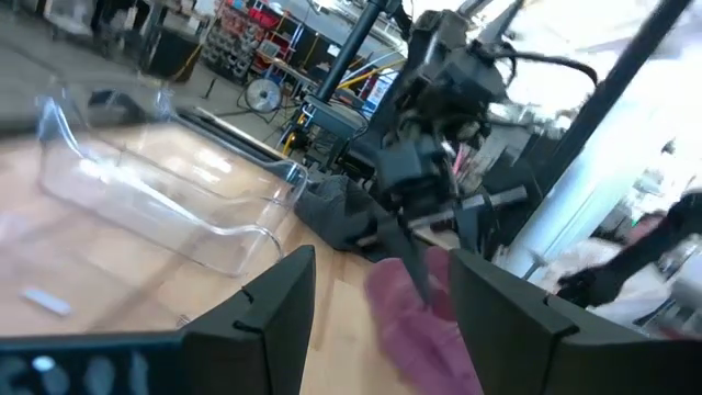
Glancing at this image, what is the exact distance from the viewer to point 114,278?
262mm

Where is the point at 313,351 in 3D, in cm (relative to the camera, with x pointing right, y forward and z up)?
(-3.5, 30.2, -12.9)

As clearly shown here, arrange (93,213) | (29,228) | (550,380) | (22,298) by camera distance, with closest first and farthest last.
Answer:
(550,380), (22,298), (29,228), (93,213)

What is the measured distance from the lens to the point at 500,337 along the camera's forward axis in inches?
3.05

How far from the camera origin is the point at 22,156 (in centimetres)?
31.6

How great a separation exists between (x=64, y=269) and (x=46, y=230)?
42 mm

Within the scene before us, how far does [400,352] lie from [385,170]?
18.4 centimetres

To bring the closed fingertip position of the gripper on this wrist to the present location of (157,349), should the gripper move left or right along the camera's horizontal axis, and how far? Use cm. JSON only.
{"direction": "left", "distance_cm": 3.0}

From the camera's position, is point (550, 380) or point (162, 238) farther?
point (162, 238)

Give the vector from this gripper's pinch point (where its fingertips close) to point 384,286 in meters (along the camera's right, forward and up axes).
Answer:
(0.026, 0.315, -0.084)

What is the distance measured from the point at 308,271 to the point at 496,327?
4.5cm

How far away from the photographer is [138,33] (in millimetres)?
3082

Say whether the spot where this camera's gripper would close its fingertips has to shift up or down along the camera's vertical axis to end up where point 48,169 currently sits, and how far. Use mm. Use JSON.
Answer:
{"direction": "up", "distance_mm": 47}

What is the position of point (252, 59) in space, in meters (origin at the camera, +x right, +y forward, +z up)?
(-1.024, 3.578, 1.425)

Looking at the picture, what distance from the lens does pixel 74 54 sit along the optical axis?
2504mm

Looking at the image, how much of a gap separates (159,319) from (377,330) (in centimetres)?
20.7

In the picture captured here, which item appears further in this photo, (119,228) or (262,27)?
(262,27)

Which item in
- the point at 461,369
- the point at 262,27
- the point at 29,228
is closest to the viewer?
the point at 29,228

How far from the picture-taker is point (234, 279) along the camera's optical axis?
32.7 centimetres

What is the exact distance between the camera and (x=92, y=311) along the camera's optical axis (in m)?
0.23

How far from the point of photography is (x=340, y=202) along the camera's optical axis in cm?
49.7

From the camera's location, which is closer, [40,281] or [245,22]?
[40,281]

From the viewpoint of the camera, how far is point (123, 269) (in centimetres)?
27.2

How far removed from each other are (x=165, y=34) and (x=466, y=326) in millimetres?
3677

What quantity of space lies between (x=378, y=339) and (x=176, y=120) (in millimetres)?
438

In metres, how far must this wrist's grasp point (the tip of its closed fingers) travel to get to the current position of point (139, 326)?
0.21

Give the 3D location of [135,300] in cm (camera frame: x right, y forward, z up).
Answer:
(-15.9, 25.6, -7.2)
